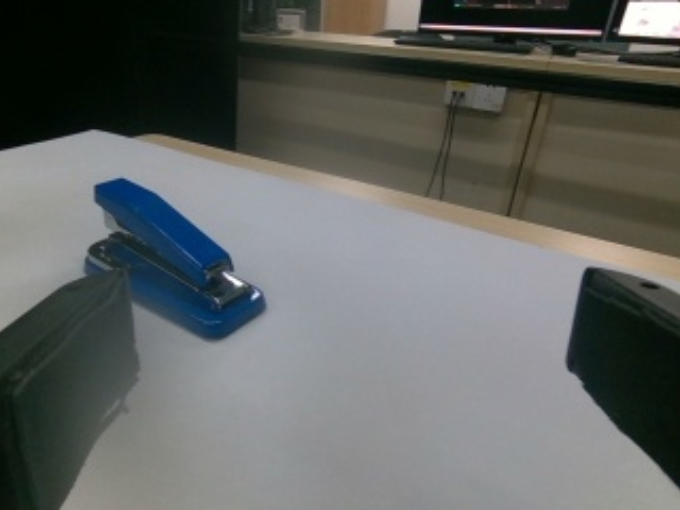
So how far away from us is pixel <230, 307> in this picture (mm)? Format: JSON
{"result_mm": 270}
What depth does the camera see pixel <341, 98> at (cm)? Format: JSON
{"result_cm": 155.3}
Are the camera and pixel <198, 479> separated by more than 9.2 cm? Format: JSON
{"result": true}
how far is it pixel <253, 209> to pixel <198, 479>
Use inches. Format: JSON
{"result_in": 10.8}
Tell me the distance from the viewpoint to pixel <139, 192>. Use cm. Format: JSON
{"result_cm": 29.6}
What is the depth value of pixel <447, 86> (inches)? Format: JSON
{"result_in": 54.7}
